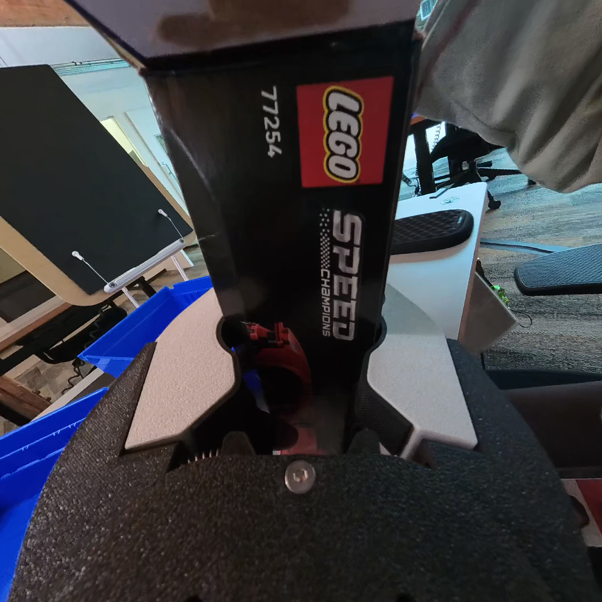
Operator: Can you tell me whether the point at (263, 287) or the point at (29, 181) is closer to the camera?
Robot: the point at (263, 287)
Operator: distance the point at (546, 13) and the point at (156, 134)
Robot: roughly 5830mm
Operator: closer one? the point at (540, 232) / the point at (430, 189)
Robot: the point at (540, 232)
